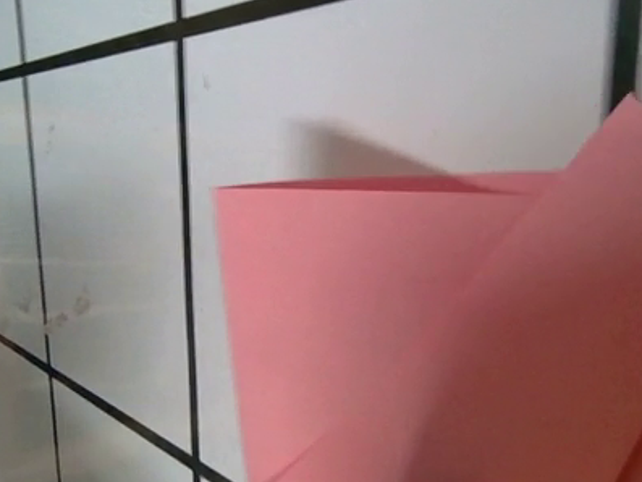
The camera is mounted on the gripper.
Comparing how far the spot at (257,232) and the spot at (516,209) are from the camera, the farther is the spot at (257,232).
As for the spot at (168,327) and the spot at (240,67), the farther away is the spot at (168,327).
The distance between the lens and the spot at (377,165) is 10 centimeters.
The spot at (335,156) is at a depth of 11 centimeters.
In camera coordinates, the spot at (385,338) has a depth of 10 centimeters.
